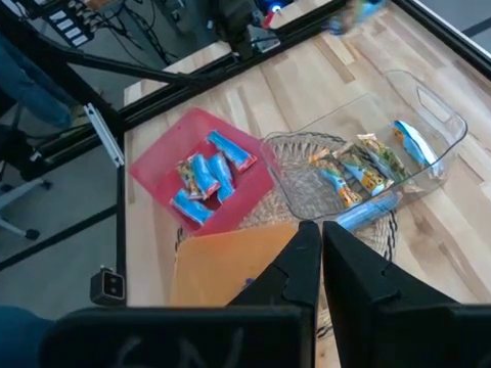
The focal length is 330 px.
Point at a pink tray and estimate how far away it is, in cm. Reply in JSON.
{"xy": [181, 142], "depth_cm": 68.6}
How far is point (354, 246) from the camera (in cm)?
8.5
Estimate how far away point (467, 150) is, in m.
0.51
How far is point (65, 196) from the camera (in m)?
2.12
